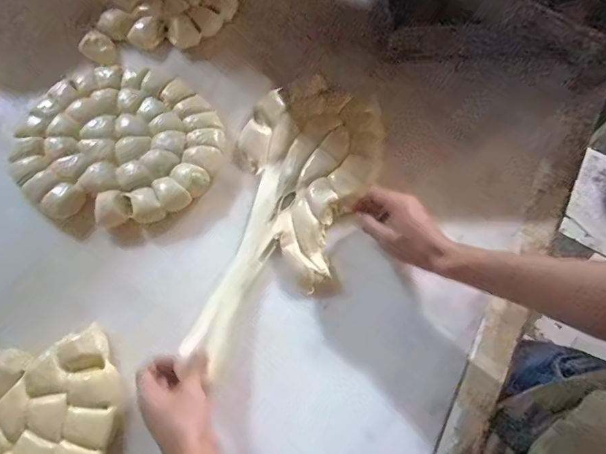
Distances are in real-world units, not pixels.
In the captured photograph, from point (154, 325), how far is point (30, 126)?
0.345 metres

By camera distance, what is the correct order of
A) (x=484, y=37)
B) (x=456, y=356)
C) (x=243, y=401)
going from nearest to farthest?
1. (x=243, y=401)
2. (x=456, y=356)
3. (x=484, y=37)

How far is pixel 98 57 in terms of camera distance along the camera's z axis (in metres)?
0.627

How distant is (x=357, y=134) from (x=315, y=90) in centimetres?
9.9

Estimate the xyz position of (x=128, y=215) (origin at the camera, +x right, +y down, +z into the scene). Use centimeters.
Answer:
(-22.9, -1.5, 52.3)

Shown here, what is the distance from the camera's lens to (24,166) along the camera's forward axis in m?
0.531

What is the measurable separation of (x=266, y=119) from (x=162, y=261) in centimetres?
24.8

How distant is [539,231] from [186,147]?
0.482 metres

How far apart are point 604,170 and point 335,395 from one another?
1704mm

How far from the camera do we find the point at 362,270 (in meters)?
0.521

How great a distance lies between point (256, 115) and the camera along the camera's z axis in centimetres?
59.3

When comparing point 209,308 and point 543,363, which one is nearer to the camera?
point 209,308

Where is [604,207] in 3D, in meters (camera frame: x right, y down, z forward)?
(1.136, -0.073, 1.633)

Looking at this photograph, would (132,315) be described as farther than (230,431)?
Yes

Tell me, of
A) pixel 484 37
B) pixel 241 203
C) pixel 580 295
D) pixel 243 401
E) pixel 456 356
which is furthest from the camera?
pixel 484 37

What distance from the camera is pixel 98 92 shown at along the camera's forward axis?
0.592 meters

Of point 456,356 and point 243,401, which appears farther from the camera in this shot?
point 456,356

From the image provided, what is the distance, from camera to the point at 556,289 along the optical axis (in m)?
0.411

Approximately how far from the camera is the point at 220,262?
1.754 feet

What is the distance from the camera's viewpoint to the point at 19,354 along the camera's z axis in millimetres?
459

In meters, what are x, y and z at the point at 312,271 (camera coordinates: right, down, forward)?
(0.010, 0.054, 0.500)

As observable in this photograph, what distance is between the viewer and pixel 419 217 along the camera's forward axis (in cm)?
47.0

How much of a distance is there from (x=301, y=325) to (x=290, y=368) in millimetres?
51
